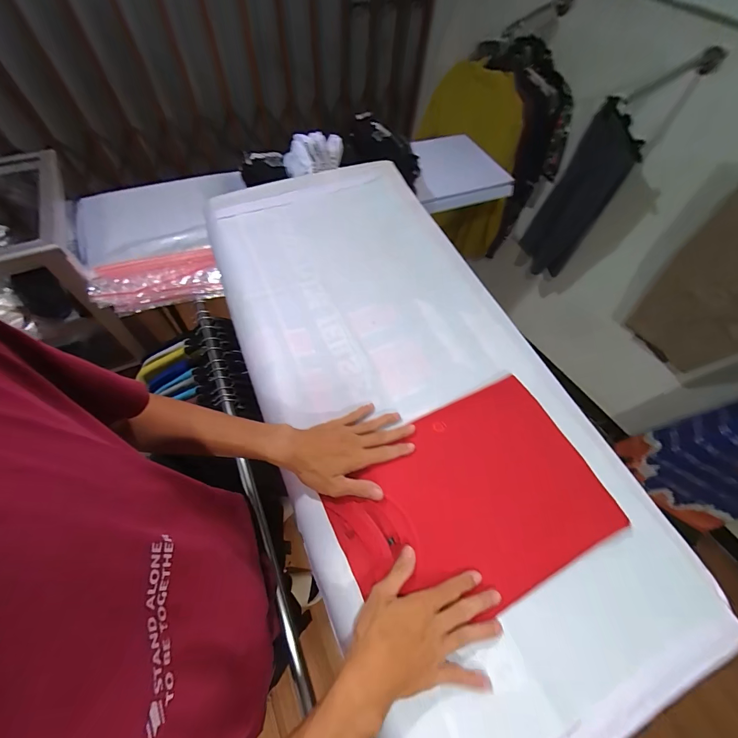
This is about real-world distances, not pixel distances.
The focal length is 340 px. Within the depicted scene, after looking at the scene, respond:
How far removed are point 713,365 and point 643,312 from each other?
280mm

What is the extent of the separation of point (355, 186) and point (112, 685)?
2.684ft

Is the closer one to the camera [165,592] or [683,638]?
[165,592]

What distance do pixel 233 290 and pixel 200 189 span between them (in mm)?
470

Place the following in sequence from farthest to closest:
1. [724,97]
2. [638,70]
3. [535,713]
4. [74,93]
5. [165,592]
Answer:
[74,93]
[638,70]
[724,97]
[535,713]
[165,592]

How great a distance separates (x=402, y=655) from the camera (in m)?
0.335

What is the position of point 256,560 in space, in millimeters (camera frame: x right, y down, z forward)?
(-146, 250, 446)

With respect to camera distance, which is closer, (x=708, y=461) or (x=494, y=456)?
(x=494, y=456)

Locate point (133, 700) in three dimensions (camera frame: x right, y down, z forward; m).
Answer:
(-0.131, 0.184, 0.190)

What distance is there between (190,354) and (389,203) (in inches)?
23.21

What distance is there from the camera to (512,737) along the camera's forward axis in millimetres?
351

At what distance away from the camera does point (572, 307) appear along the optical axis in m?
1.558

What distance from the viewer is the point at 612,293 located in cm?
143.0

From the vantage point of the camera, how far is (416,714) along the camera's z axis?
36.1cm

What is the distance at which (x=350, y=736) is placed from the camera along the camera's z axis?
30.4cm

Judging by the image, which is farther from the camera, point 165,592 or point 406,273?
point 406,273

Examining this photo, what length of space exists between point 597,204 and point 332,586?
1.366 meters

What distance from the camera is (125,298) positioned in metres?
0.744

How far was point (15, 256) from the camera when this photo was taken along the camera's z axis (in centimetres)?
63.0

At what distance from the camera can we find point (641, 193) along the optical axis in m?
1.068

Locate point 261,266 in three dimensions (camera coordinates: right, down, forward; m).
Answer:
(-0.209, -0.200, 0.665)

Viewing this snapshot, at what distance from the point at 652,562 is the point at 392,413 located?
384 mm

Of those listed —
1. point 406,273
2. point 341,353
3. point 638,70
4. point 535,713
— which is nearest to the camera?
point 535,713
